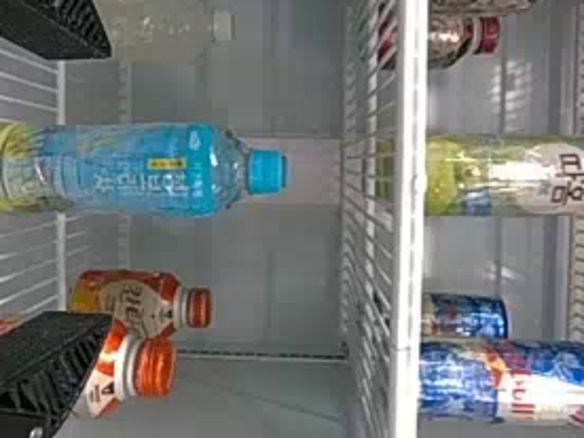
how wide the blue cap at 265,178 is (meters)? 0.025 m
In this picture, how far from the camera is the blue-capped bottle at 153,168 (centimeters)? 29.8 cm
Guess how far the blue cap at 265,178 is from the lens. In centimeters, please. 31.3 cm
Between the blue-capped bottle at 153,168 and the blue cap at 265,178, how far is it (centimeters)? 7.4 cm
